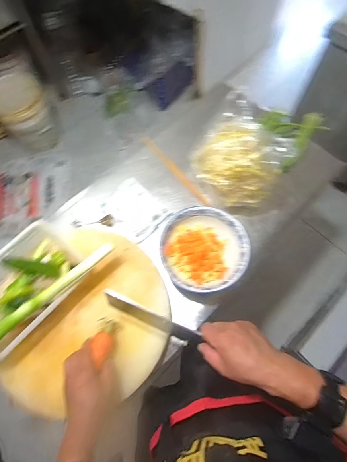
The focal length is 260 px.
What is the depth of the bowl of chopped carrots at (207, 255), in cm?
64.2
